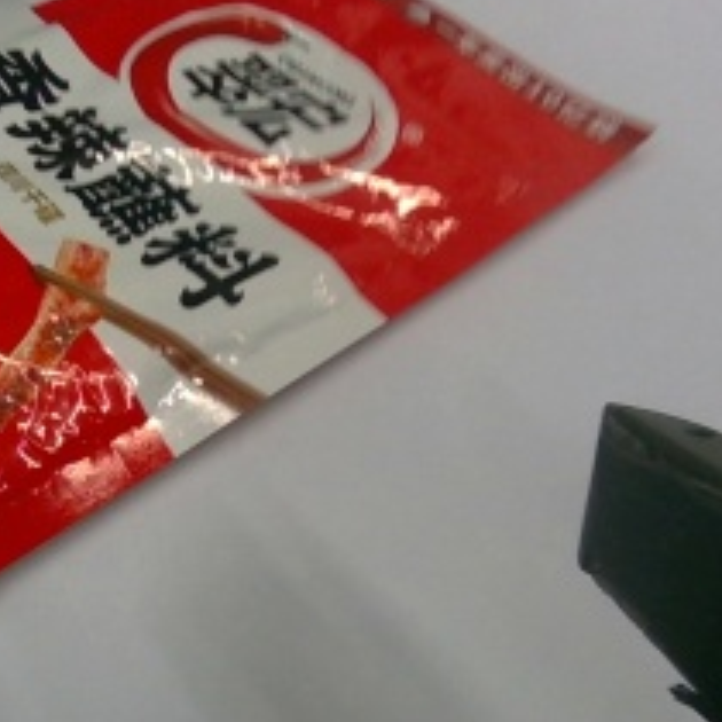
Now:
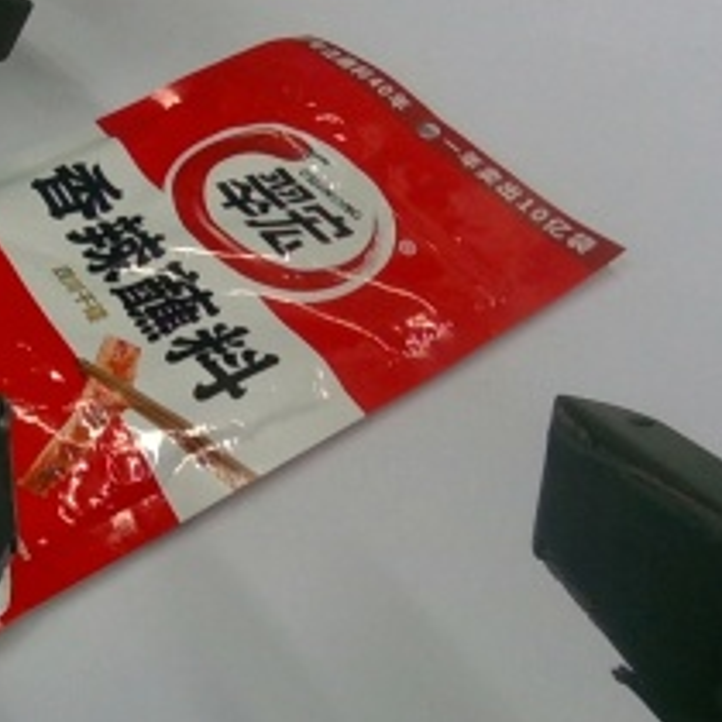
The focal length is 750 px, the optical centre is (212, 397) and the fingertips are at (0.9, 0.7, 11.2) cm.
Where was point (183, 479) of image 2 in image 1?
[173, 408]
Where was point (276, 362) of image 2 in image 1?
[275, 263]
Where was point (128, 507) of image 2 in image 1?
[109, 441]
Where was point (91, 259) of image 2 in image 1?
[38, 156]
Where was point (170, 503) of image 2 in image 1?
[161, 434]
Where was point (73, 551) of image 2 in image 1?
[44, 499]
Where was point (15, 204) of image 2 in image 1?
out of view
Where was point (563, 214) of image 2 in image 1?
[580, 95]
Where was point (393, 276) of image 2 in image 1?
[399, 166]
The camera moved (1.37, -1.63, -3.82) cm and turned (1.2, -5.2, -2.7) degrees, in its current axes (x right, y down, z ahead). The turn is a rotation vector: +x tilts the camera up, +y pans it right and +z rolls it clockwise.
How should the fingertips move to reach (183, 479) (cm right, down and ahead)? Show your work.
Same point in image 1: (173, 408)
Lens distortion: small
With the camera's turn undone = (173, 408) rotated by (-1.2, 5.2, 2.7) degrees = (240, 423)
Parallax in x = 240 - 183 = 57 px
Pixels from centre = 240 - 212 = 28 px
Depth = (focal length × move right - pixels from centre × move ahead) / parallax = (750 × 1.37 - 28 × (-3.82)) / 57 = (1027.5 - (-106.96)) / 57 = 1134.46 / 57 = 19.9 cm
Right of the camera = (x - centre x) × depth / focal length = (183 - 212) × 19.9 / 750 = -0.8 cm
Down from the camera = (y - centre y) × depth / focal length = (479 - 397) × 19.9 / 750 = 2.2 cm
From the fingertips = (right, down, depth) - fingertips = (-0.8, 2.2, 19.9) - (0.9, 0.7, 11.2) = (-1.7, 1.5, 8.7) cm
Between the fingers? no
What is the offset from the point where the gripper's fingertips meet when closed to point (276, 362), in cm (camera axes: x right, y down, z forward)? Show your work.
Same point in image 1: (275, 263)
Lens distortion: small
With the camera's turn undone = (275, 263) rotated by (-1.2, 5.2, 2.7) degrees = (350, 282)
Parallax in y = 282 - 362 = -80 px
Pixels from centre = 282 - 397 = -115 px
Depth = (focal length × move down - pixels from centre × move ahead) / parallax = (750 × (-1.63) - (-115) × (-3.82)) / (-80) = (-1222.5 - 439.3) / (-80) = -1661.8 / (-80) = 20.8 cm
Right of the camera = (x - centre x) × depth / focal length = (276 - 212) × 20.8 / 750 = 1.8 cm
Down from the camera = (y - centre y) × depth / focal length = (362 - 397) × 20.8 / 750 = -1.0 cm
From the fingertips = (right, down, depth) - fingertips = (1.8, -1.0, 20.8) - (0.9, 0.7, 11.2) = (0.9, -1.7, 9.6) cm
Between the fingers? no
